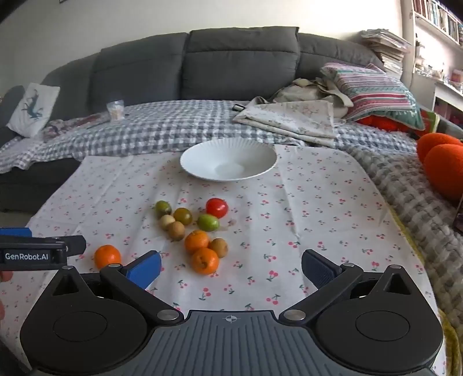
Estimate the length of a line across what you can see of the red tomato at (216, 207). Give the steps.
Physical span ~ 3.8 cm
Edges: (206, 202), (227, 212)
Span in pixels = sqrt((227 - 206)**2 + (212 - 202)**2) = 23 px
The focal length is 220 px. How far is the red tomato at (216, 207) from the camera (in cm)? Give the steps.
Distance = focal length * physical span / span in pixels = 220 * 3.8 / 23 = 36.3 cm
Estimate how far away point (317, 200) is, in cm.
38.8
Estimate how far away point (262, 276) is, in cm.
26.3
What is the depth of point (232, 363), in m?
0.039
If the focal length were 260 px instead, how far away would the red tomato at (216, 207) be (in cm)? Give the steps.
Distance = focal length * physical span / span in pixels = 260 * 3.8 / 23 = 43.0 cm
